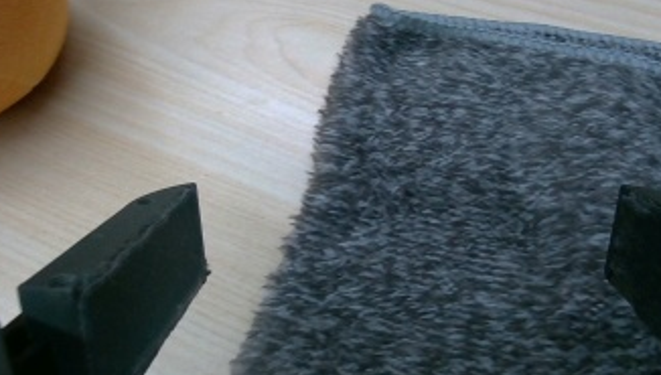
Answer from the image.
Input: What is the Euclidean distance between the point at (536, 96) and the point at (100, 31) in cm? Roughly is fine. Say it as you would aloud.
Output: eighteen centimetres
Input: What is the Euclidean distance between the point at (503, 232) and the point at (124, 248) in cm? Roughly is fine. Say it as you would aloud.
Output: ten centimetres
Input: What is the Euclidean distance between the point at (106, 106) and the point at (205, 132) in cm? Roughly is fine. Say it as you would aloud.
Output: four centimetres
Input: What's the distance from my viewpoint to the point at (100, 31) in cm? Roughly is fine. Say it as you would aloud.
Output: twenty centimetres
Input: How much distance separates the camera from the point at (205, 132) in cm? Roughly is fine. Say it as you would aloud.
Output: seventeen centimetres
